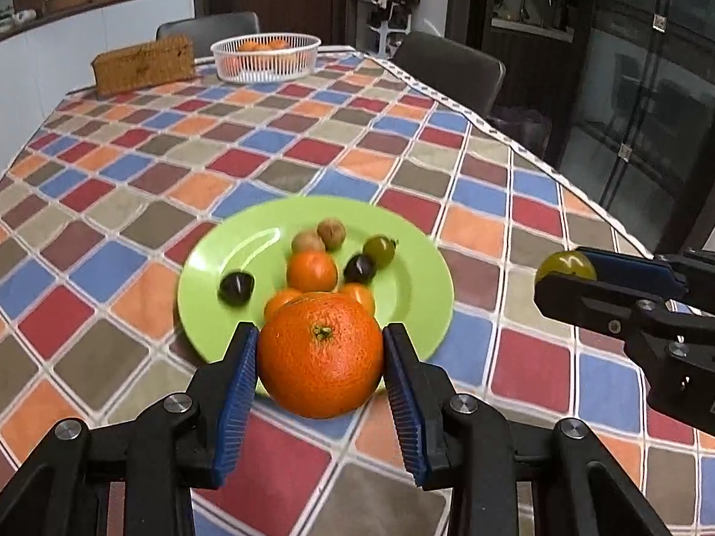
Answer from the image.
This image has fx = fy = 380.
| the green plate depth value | 297 mm |
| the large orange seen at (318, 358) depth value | 98 mm |
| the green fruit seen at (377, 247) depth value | 316 mm |
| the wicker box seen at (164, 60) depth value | 777 mm |
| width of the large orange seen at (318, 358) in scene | 36 mm |
